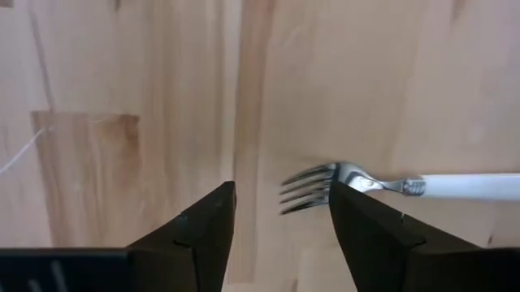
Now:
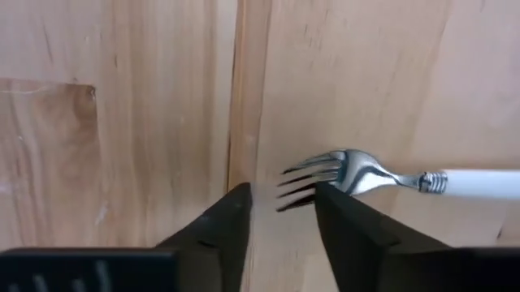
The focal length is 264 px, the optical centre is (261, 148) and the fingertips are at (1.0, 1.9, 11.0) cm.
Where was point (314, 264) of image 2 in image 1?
[310, 258]
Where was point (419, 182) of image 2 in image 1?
[402, 187]
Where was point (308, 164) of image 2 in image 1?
[305, 175]
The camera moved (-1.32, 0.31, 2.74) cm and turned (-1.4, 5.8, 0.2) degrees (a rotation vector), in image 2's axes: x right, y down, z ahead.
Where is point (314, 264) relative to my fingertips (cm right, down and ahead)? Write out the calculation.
Same point in image 1: (310, 258)
Lens distortion: small
Without the rotation = (310, 258) rotated by (1.4, -5.8, -0.2) degrees = (283, 249)
Parallax in x = 283 - 314 = -31 px
Pixels from centre = 283 - 261 = 22 px
Depth = (focal length * move right - pixels from centre * move ahead) / parallax = (264 * (-1.32) - 22 * 2.74) / (-31) = (-348.48 - 60.28) / (-31) = -408.76 / (-31) = 13.2 cm
Right of the camera = (x - centre x) * depth / focal length = (314 - 261) * 13.2 / 264 = 2.6 cm
Down from the camera = (y - centre y) * depth / focal length = (264 - 148) * 13.2 / 264 = 5.8 cm
From the fingertips = (right, down, depth) - fingertips = (2.6, 5.8, 13.2) - (1.0, 1.9, 11.0) = (1.6, 3.9, 2.2) cm
Between the fingers? no
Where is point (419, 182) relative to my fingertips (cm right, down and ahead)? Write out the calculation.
Same point in image 1: (402, 187)
Lens distortion: small
Without the rotation = (402, 187) rotated by (1.4, -5.8, -0.2) degrees = (369, 178)
Parallax in x = 369 - 419 = -50 px
Pixels from centre = 369 - 261 = 108 px
Depth = (focal length * move right - pixels from centre * move ahead) / parallax = (264 * (-1.32) - 108 * 2.74) / (-50) = (-348.48 - 295.92) / (-50) = -644.4 / (-50) = 12.9 cm
Right of the camera = (x - centre x) * depth / focal length = (419 - 261) * 12.9 / 264 = 7.7 cm
Down from the camera = (y - centre y) * depth / focal length = (182 - 148) * 12.9 / 264 = 1.7 cm
From the fingertips = (right, down, depth) - fingertips = (7.7, 1.7, 12.9) - (1.0, 1.9, 11.0) = (6.7, -0.2, 1.9) cm
Between the fingers? no
